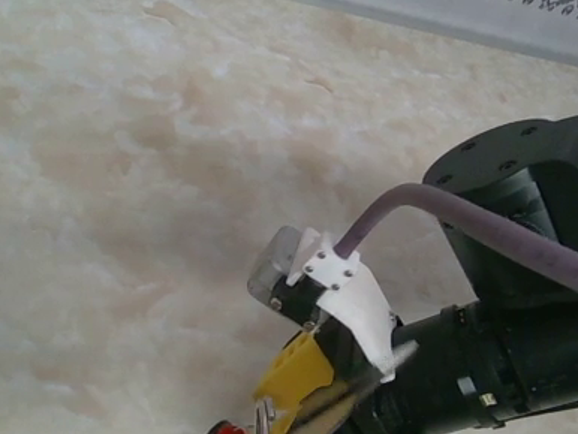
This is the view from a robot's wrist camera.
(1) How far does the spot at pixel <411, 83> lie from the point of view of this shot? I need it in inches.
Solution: 24.4 in
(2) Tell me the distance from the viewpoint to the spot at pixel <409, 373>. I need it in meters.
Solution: 0.276 m
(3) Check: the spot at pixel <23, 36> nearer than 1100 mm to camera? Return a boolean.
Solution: true
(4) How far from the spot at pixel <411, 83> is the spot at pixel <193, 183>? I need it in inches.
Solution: 11.1 in
